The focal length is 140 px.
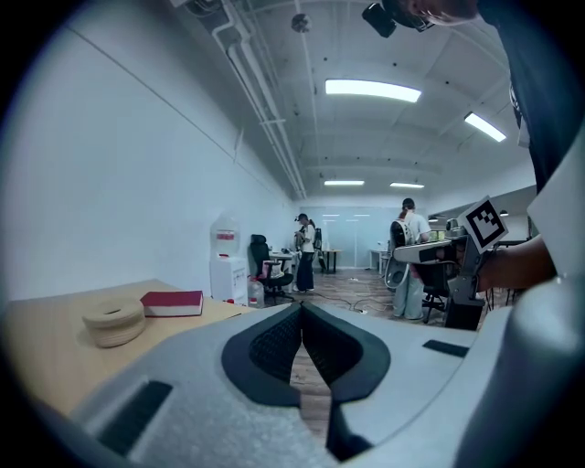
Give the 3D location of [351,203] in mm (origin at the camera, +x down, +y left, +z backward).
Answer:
(-1208, -2031, -4870)

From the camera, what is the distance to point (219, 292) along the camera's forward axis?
1331 mm

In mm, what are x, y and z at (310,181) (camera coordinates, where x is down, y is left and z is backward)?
(-2101, -523, -5107)

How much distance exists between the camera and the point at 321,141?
3375 mm

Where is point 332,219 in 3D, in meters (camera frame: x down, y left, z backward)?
(-0.592, -1.312, -4.998)

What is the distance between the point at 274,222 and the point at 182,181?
2545mm

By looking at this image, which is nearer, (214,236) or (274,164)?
(214,236)

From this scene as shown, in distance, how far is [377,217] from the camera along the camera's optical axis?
184.95 inches

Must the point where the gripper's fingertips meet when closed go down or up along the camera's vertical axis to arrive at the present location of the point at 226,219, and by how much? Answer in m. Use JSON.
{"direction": "up", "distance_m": 0.227}

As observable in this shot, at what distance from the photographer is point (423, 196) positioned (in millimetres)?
4213

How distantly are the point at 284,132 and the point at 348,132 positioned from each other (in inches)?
81.65

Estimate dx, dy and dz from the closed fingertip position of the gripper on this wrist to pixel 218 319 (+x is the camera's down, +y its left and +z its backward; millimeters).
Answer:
(275, 317, -341)

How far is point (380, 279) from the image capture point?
3.480 meters

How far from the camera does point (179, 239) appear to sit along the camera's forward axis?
99.1cm

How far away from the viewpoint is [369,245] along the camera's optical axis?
187.64 inches

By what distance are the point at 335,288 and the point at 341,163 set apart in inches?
153.69

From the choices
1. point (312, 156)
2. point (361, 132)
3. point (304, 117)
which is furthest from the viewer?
point (312, 156)

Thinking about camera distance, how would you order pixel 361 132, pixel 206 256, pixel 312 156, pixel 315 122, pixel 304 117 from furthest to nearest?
pixel 312 156 > pixel 361 132 > pixel 304 117 > pixel 315 122 > pixel 206 256

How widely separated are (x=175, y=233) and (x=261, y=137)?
2.562m

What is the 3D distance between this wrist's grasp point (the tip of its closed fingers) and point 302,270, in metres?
2.783

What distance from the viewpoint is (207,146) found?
1195 millimetres

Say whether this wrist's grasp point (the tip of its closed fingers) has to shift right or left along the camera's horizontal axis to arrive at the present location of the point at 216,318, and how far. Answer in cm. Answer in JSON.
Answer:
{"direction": "left", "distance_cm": 32.8}

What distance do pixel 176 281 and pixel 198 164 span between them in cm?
112.5

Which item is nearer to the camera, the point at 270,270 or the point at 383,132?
the point at 270,270

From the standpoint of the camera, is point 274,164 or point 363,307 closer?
point 363,307

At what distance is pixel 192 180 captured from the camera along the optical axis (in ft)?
3.542

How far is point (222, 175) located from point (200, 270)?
1138 mm
